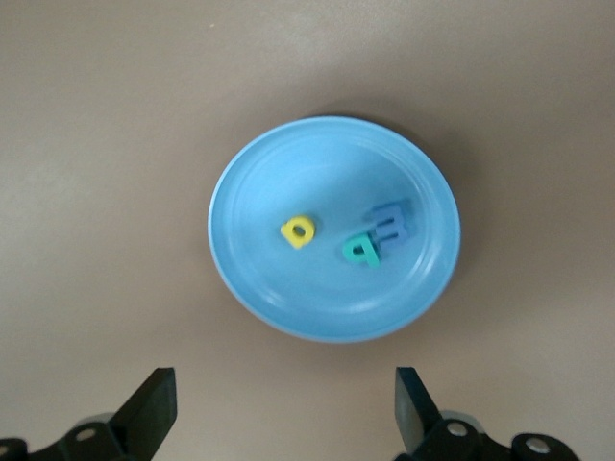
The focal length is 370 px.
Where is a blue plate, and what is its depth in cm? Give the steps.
Location: (328, 170)
Opposite edges: (209, 229), (459, 229)
Apparent size = 459 - 209 = 250 px
Actual size ≈ 19.4 cm
Depth = focal length * actual size / apparent size = 370 * 19.4 / 250 = 28.7 cm
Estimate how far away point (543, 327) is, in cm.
32.7
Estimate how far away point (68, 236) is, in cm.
34.5
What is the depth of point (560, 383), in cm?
35.2
